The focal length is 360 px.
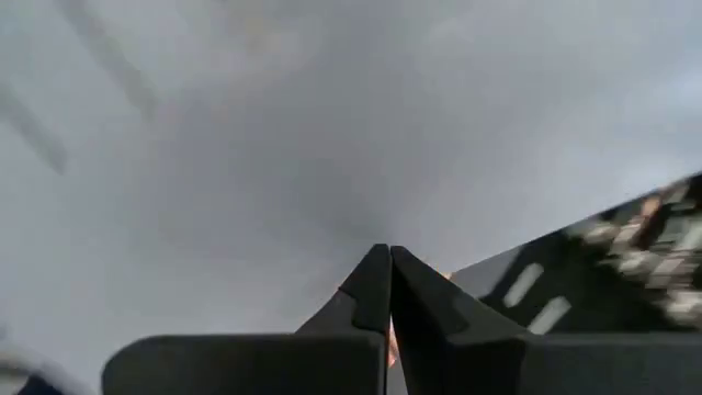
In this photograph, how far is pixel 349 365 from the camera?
0.114 feet

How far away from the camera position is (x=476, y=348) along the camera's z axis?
46mm

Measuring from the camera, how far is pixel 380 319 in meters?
0.062

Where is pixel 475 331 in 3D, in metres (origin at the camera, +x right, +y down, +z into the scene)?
(0.019, 0.022, 0.058)

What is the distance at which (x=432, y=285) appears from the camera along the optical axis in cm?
7.6

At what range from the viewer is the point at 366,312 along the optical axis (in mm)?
64

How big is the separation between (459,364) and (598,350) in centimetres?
2.2

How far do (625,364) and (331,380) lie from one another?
3.0 centimetres

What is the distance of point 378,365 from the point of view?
3.5cm

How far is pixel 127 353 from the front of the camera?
3.4 centimetres

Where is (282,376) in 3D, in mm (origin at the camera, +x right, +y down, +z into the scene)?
(-8, 18, 35)

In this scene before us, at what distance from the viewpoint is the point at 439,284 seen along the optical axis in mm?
77

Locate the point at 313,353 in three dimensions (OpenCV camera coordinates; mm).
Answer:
(-4, 15, 34)

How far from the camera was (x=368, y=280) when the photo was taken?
79 mm
